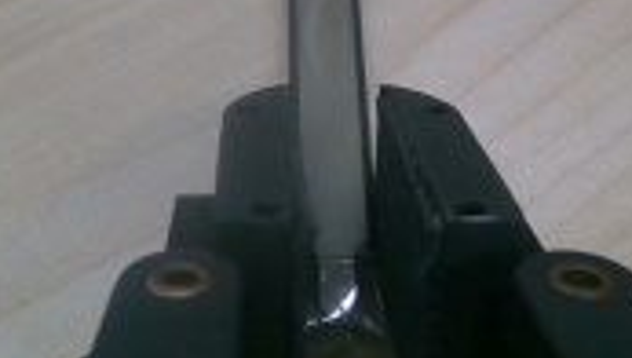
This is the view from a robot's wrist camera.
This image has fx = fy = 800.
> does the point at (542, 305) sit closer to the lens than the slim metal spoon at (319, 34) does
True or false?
True
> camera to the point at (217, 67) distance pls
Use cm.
About 12.9 centimeters
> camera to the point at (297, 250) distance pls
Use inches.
About 3.2 inches
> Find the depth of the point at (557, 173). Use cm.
About 12.7 centimeters
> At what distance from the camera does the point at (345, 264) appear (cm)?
About 9.4 centimeters
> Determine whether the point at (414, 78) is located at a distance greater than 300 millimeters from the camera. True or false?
False
